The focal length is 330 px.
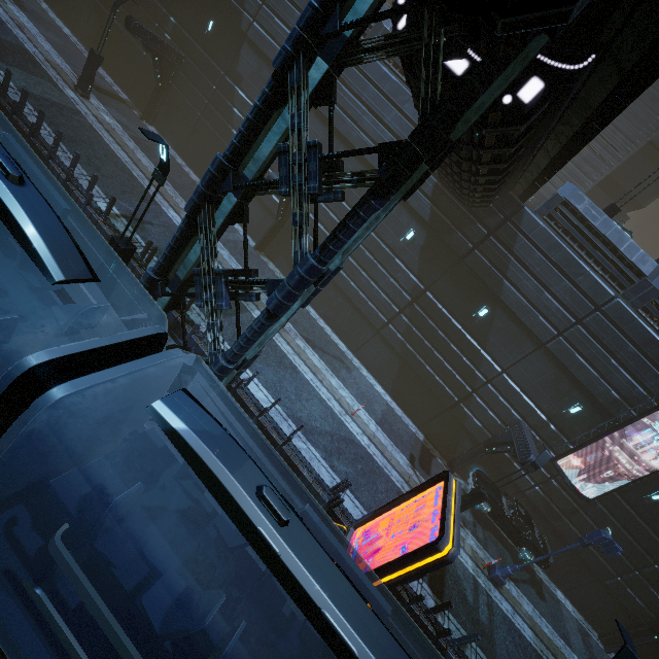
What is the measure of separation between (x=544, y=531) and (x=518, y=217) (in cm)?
1724

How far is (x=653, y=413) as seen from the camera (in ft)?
49.5

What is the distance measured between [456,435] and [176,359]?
18.3 meters

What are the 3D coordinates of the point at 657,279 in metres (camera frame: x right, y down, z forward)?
(15.14, -2.31, 15.21)

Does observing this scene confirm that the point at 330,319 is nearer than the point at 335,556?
No

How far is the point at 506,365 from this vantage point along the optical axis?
693 inches

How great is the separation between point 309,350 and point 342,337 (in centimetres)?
402

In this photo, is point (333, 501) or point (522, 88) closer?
point (522, 88)

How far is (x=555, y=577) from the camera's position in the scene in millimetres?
18812

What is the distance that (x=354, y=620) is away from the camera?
3.55 meters

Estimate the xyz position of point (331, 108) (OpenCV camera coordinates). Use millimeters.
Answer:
(29, -4203, 6270)

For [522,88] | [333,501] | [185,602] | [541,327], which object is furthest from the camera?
[541,327]

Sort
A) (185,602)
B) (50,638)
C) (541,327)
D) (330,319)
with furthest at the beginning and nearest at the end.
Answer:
(330,319) > (541,327) > (50,638) > (185,602)

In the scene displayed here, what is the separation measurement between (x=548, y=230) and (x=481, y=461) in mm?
12948

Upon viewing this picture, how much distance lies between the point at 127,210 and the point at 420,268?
1458 centimetres

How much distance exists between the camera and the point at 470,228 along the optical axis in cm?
1677

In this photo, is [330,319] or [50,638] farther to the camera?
[330,319]

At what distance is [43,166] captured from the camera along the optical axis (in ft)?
40.1

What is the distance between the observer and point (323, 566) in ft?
12.2

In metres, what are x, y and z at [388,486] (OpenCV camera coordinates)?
(2.57, 6.83, 14.33)

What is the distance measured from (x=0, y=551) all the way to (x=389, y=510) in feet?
25.8

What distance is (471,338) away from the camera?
1786cm

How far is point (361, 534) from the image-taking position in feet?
31.2
